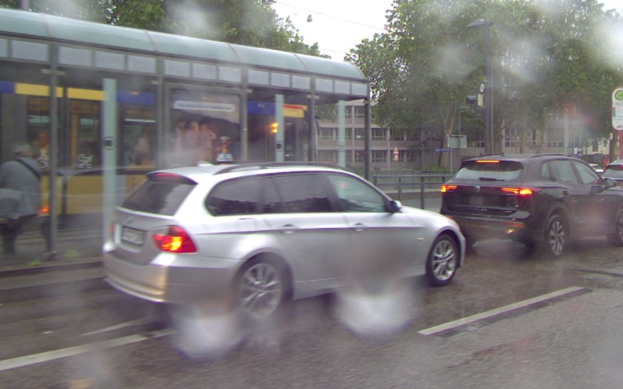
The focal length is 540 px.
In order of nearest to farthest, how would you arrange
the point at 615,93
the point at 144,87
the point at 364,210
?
1. the point at 364,210
2. the point at 144,87
3. the point at 615,93

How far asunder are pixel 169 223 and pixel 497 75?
6602cm

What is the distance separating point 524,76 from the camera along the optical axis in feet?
175

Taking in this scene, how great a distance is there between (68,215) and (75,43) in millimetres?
3714

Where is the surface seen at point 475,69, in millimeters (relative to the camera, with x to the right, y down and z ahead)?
(15180, -11195, 50263)

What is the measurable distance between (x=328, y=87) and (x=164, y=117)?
3106 mm

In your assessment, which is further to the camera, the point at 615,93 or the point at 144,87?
the point at 615,93

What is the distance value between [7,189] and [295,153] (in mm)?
7354

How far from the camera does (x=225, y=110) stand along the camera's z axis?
7836mm

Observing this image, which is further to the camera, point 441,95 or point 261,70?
point 441,95

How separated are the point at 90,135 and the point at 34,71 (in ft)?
7.05

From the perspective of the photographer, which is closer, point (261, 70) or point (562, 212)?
point (261, 70)

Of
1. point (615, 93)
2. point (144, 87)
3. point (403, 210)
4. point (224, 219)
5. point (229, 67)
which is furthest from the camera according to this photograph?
point (615, 93)

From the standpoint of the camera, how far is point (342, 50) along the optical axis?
175 feet

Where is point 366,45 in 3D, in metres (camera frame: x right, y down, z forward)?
(5.38, -14.24, 53.17)

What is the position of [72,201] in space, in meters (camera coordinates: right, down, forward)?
(-4.15, 0.12, 9.22)

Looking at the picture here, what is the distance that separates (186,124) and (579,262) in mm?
6127

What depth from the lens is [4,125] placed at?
844 centimetres

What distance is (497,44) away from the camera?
53278mm

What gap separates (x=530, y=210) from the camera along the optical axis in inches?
327

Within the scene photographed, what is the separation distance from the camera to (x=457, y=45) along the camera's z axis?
163ft

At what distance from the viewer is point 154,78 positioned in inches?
283

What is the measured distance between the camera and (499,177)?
869 centimetres
